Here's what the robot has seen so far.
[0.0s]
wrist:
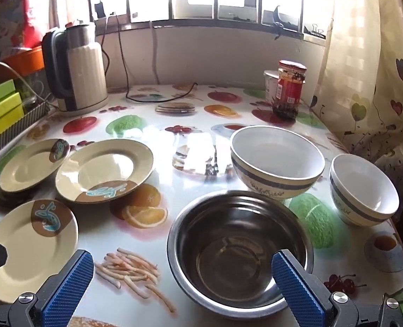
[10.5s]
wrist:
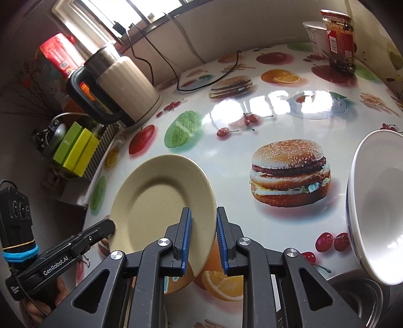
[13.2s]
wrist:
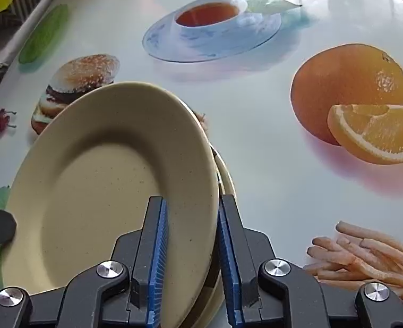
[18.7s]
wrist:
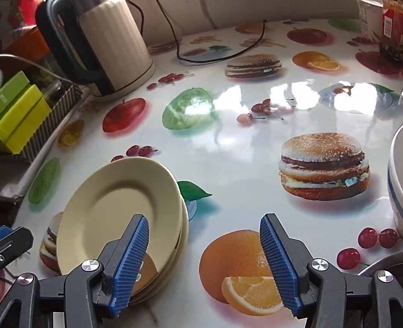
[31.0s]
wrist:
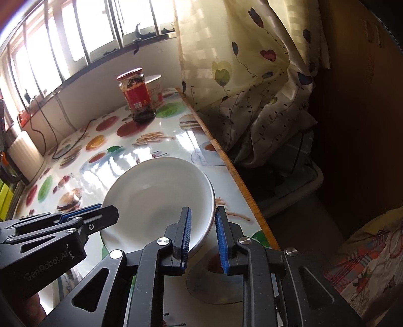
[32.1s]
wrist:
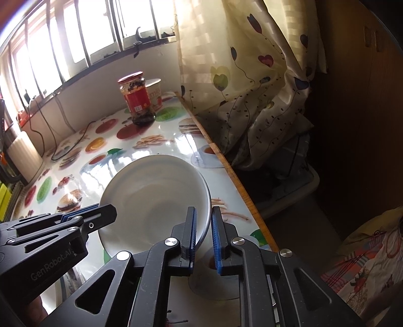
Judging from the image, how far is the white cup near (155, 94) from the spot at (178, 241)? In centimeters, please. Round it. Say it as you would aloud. Forty-two centimetres
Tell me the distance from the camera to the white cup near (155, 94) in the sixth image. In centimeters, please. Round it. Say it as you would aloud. Thirty-nine centimetres
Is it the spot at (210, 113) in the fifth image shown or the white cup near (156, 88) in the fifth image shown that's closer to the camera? The white cup near (156, 88) in the fifth image shown
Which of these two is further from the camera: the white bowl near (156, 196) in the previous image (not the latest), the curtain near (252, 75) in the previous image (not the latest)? The curtain
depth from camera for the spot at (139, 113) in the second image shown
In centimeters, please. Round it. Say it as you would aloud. Thirty-five centimetres
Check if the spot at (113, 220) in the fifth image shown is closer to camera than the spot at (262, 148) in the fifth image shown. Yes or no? Yes
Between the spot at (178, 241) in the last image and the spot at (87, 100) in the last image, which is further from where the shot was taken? The spot at (87, 100) in the last image
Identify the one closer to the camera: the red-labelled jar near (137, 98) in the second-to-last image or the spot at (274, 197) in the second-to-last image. The red-labelled jar near (137, 98) in the second-to-last image
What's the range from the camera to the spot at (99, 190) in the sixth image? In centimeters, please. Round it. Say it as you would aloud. Twenty-three centimetres
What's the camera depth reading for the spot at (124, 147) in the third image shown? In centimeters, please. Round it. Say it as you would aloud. Sixteen centimetres
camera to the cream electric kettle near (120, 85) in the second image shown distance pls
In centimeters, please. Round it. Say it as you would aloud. Twenty-nine centimetres
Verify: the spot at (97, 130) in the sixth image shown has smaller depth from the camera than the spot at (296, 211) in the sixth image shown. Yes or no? Yes
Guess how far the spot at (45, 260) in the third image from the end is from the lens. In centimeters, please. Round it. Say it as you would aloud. Twenty-three centimetres
